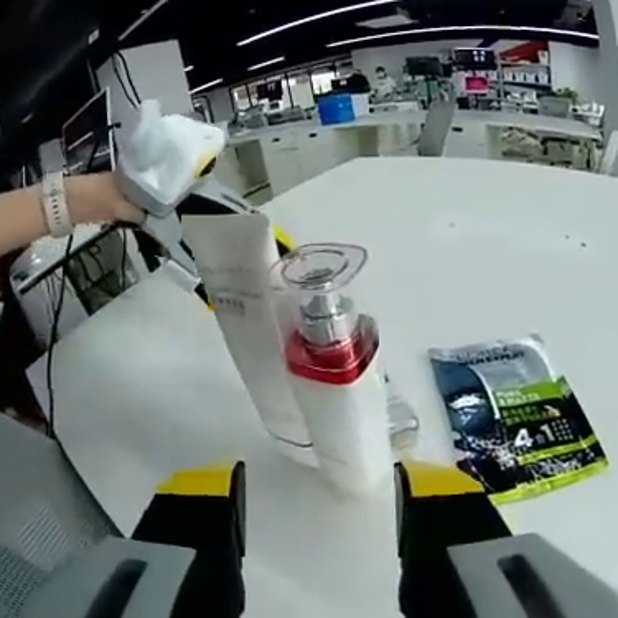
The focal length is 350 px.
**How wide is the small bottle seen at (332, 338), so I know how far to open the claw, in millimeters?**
The small bottle seen at (332, 338): about 40 millimeters.

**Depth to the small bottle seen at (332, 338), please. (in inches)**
5.7 inches.

